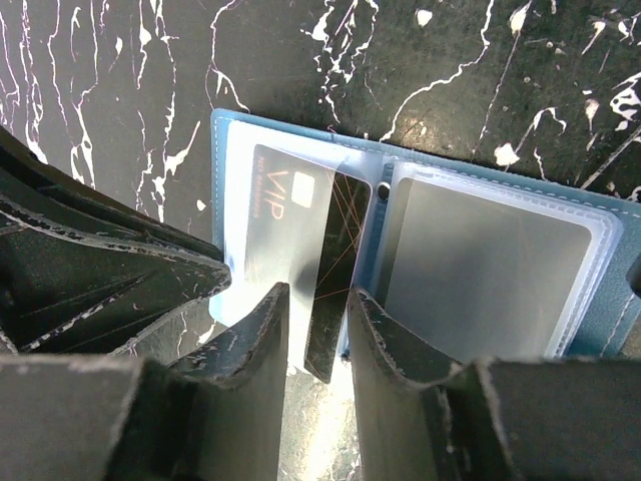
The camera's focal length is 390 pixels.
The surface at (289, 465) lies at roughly 20 cm from the camera.
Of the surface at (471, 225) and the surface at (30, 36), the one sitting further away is the surface at (30, 36).
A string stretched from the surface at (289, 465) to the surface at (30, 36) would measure 29 cm.
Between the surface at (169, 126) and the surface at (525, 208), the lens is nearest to the surface at (525, 208).
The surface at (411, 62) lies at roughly 12 cm from the camera.
